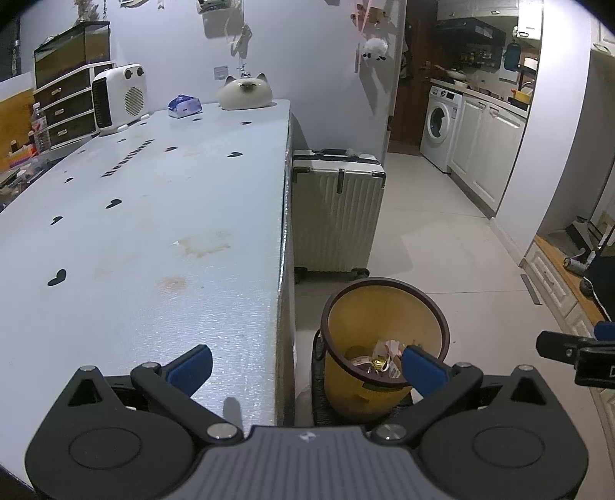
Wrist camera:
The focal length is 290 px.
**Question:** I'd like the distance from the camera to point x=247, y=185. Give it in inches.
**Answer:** 14.4

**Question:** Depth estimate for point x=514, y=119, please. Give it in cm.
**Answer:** 130.0

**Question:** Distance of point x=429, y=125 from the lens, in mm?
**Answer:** 2436

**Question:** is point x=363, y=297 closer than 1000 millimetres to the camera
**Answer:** yes

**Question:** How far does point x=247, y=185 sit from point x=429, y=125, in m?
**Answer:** 2.869

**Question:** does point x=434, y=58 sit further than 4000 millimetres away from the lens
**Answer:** no

